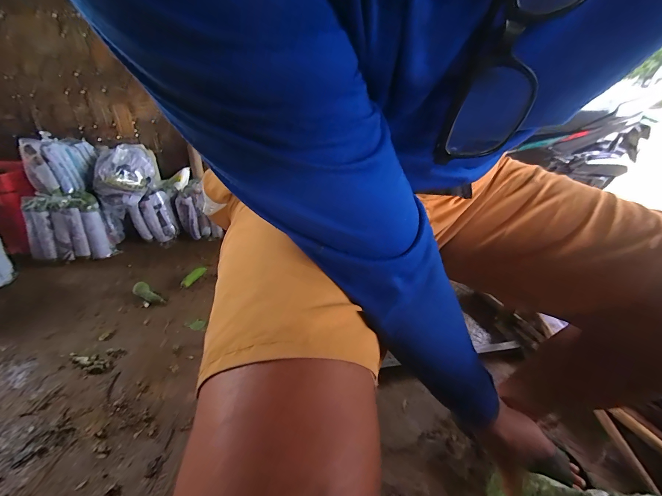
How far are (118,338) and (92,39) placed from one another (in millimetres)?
1581

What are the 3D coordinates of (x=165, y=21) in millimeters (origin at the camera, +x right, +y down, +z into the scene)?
(-68, -93, 120)

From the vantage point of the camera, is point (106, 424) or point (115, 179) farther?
point (115, 179)

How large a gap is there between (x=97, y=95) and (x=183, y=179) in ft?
1.92

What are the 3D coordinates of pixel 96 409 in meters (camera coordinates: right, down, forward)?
(-0.524, 0.363, 0.654)

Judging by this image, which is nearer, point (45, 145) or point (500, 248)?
point (500, 248)

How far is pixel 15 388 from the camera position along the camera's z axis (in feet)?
2.27

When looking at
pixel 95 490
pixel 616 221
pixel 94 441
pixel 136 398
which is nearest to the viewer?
pixel 616 221

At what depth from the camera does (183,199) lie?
1.32m

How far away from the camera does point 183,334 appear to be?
847mm

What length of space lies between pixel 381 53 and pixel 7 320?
1.28m

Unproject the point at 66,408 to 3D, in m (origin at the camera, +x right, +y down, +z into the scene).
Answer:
(-0.589, 0.358, 0.653)

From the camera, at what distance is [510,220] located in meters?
0.35

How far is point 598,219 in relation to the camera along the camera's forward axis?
12.39 inches

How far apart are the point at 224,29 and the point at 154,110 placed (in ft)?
6.36

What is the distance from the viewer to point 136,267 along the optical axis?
1.17 m

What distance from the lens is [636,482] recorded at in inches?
21.78

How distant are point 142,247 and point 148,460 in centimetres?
97.4

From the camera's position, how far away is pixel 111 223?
1310mm

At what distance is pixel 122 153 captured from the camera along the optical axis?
1.20 m

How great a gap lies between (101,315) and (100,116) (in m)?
1.31

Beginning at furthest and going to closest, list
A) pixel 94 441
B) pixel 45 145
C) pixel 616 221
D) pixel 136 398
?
1. pixel 45 145
2. pixel 136 398
3. pixel 94 441
4. pixel 616 221
